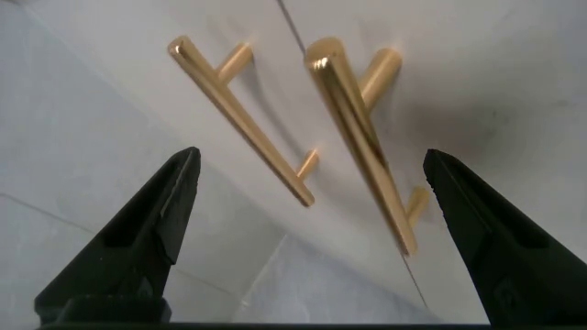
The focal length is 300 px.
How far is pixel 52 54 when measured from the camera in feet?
1.280

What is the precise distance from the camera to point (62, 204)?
0.459 meters

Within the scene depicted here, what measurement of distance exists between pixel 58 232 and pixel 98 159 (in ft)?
0.432

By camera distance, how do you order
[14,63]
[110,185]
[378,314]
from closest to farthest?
[14,63] → [110,185] → [378,314]

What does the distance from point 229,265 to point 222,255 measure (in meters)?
0.043

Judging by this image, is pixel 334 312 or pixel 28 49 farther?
pixel 334 312

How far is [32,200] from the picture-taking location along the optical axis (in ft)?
1.413

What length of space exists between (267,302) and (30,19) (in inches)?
29.78

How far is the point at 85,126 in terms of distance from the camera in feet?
1.451

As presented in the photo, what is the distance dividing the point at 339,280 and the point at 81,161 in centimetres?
61.0

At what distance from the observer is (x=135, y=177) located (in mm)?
518

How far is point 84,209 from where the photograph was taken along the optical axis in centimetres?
48.5

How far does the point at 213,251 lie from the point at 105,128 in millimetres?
374

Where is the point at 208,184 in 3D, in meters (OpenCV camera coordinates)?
(-0.175, 0.043, 0.629)

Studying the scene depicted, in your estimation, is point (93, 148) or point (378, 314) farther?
point (378, 314)

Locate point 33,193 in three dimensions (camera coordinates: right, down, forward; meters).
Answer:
(-0.373, 0.043, 0.429)

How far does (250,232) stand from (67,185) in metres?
0.422

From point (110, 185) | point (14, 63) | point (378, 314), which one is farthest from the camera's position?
point (378, 314)

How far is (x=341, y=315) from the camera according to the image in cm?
70.7

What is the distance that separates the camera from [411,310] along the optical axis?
0.650 meters

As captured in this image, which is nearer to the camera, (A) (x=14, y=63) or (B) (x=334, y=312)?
(A) (x=14, y=63)

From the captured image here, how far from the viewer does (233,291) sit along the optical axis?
0.796 meters

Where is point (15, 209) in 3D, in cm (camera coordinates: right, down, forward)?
(-39.2, 6.4, 42.1)
